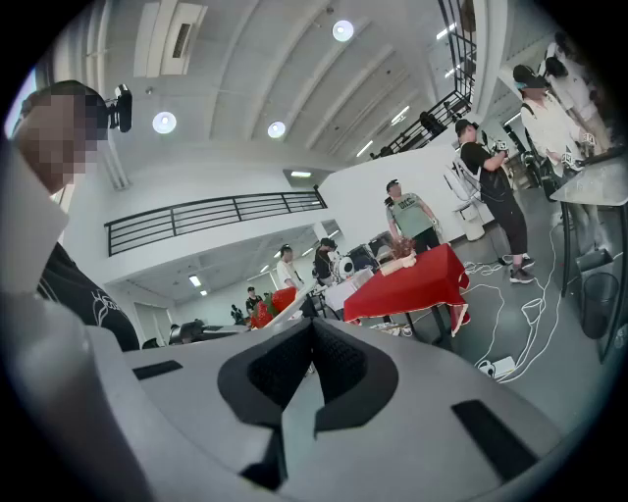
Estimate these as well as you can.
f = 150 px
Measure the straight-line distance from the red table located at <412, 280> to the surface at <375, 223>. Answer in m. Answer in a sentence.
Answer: The segment joining the red table located at <412, 280> and the surface at <375, 223> has a length of 3.35 meters.
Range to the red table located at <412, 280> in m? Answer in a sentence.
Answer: The range from the camera to the red table located at <412, 280> is 0.72 meters.
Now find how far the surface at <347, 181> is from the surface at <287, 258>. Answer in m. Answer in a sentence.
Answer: The distance from the surface at <287, 258> to the surface at <347, 181> is 3.12 meters.
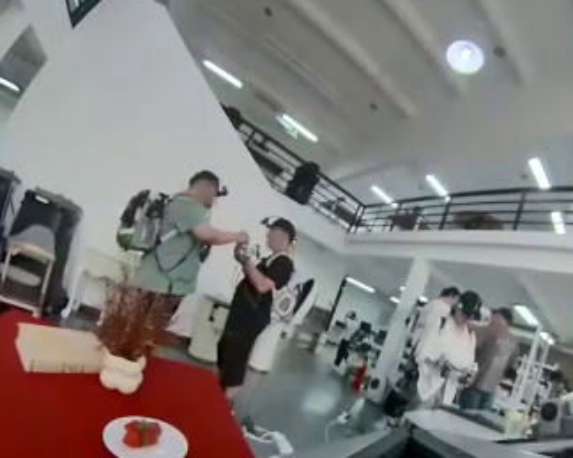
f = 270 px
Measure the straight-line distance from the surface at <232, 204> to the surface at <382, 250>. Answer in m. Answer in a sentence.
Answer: The segment joining the surface at <232, 204> and the surface at <382, 250> has a length of 2.42 meters.
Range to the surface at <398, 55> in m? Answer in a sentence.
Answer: The range from the camera to the surface at <398, 55> is 4.52 meters.
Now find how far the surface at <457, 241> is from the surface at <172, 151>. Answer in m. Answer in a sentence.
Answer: The distance from the surface at <172, 151> to the surface at <457, 241> is 3.62 meters.
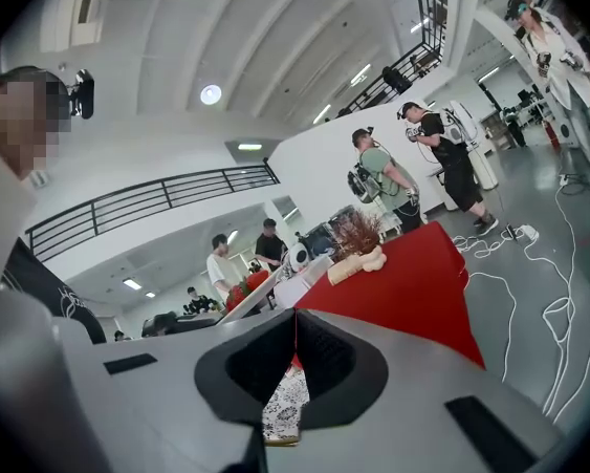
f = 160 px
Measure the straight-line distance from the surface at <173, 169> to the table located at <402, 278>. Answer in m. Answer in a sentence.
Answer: The segment joining the surface at <173, 169> and the table located at <402, 278> has a length of 4.19 meters.
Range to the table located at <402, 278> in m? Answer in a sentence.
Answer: The range from the camera to the table located at <402, 278> is 0.41 meters.
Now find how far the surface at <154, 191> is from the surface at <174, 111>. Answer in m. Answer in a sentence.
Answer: The distance from the surface at <174, 111> to the surface at <154, 191> is 2.87 meters.
